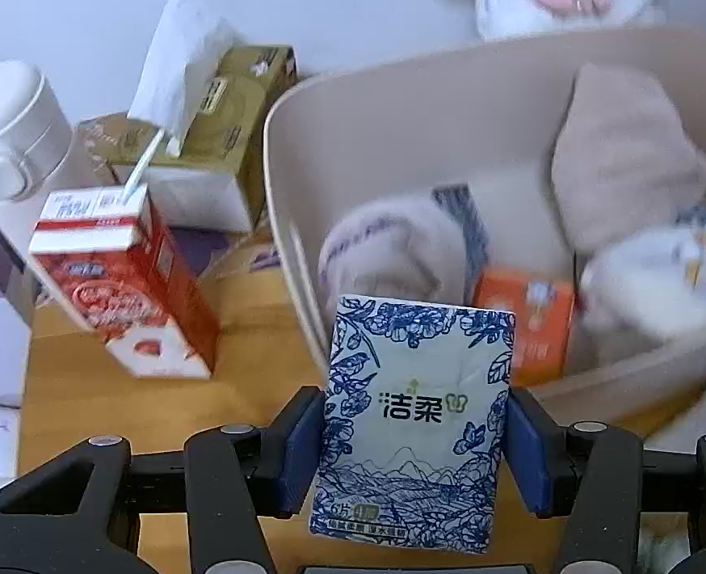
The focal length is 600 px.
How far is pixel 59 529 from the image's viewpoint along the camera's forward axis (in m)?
0.069

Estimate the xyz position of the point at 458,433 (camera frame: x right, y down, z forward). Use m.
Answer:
(0.023, 0.032, 0.127)

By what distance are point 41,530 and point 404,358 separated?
0.084m

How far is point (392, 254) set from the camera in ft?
0.872

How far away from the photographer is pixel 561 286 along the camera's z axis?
293 millimetres

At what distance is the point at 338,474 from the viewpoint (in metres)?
0.131

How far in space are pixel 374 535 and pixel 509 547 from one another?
0.180 meters

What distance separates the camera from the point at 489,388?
127 millimetres

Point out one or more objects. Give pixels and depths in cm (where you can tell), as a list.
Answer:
- gold tissue box (223, 130)
- folded pinkish-beige cloth (625, 154)
- blue-and-white patterned pocket tissue pack (411, 421): 12.9 cm
- small orange packet (525, 312)
- white lidded flask (5, 139)
- white crumpled wrapper (658, 277)

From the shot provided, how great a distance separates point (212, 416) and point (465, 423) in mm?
248

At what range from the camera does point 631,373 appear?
21.5 cm

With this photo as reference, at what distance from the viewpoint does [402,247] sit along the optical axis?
26.9cm

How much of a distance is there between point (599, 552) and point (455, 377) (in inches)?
2.60

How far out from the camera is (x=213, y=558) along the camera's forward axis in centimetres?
6.8

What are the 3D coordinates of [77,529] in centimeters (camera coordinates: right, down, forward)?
(-3.7, 3.2, 6.9)
